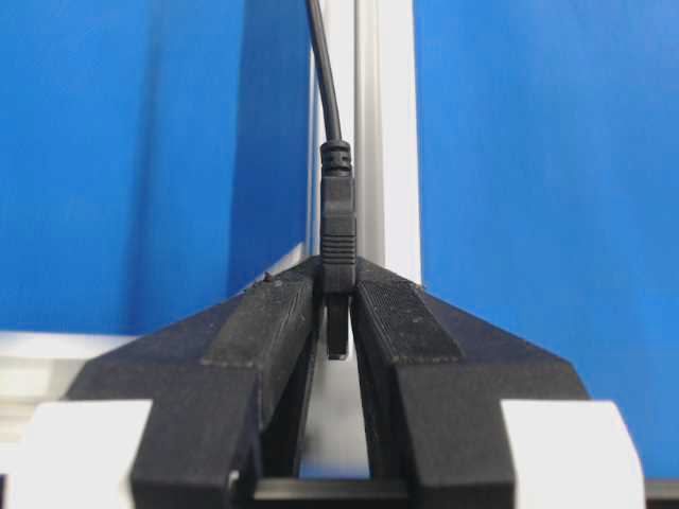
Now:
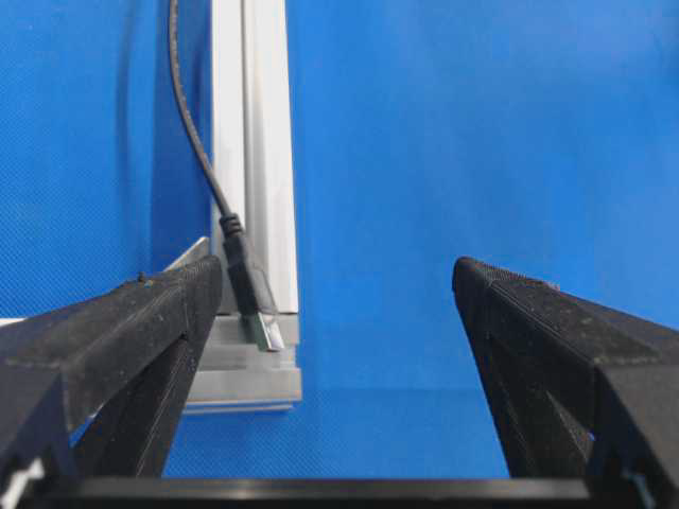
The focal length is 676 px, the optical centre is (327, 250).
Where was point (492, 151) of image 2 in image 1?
[654, 147]
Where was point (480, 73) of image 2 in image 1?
[637, 51]
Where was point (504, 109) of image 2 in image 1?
[667, 96]
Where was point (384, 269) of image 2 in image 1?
[520, 291]
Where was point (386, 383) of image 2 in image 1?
hidden
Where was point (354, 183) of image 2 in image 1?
[483, 180]
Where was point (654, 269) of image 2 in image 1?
out of view
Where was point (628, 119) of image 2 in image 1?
out of view
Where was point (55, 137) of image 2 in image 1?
[117, 105]
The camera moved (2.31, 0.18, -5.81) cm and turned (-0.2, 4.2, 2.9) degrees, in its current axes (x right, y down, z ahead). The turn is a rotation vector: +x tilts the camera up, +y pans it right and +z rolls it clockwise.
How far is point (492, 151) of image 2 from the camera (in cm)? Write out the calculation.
Match in image 1: (654, 147)
Lens distortion: small
Corrected for the turn = (654, 147) rotated by (0.2, -4.2, -2.9) degrees = (590, 133)
Parallax in x = 590 − 492 = 98 px
Pixels from centre = 590 − 327 = 263 px
Depth = (focal length × move right − pixels from centre × move ahead) ÷ parallax = (676 × 2.31 − 263 × (-5.81)) ÷ 98 = (1561.56 − (-1528.03)) ÷ 98 = 3089.59 ÷ 98 = 31.5 cm
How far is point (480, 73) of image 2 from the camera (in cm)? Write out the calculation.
Match in image 1: (637, 51)
Lens distortion: small
Corrected for the turn = (637, 51) rotated by (0.2, -4.2, -2.9) degrees = (569, 41)
Parallax in x = 569 − 480 = 89 px
Pixels from centre = 569 − 327 = 242 px
Depth = (focal length × move right − pixels from centre × move ahead) ÷ parallax = (676 × 2.31 − 242 × (-5.81)) ÷ 89 = (1561.56 − (-1406.02)) ÷ 89 = 2967.58 ÷ 89 = 33.3 cm
